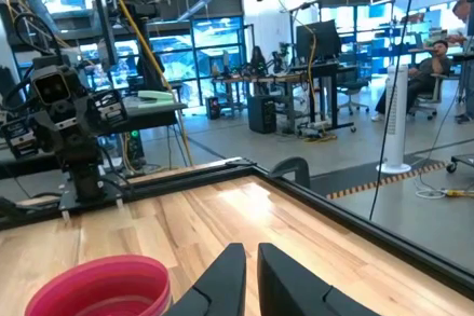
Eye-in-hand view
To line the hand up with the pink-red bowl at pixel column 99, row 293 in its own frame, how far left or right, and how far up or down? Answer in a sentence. The alignment correction needed for the pink-red bowl at pixel column 99, row 293 in the gripper's own frame is 133 mm to the left and 157 mm down.
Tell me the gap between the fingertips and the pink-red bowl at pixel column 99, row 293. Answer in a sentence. The distance from the fingertips to the pink-red bowl at pixel column 99, row 293 is 283 mm.
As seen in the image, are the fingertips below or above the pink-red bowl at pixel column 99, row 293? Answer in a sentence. The fingertips appear above the pink-red bowl at pixel column 99, row 293 in the image.
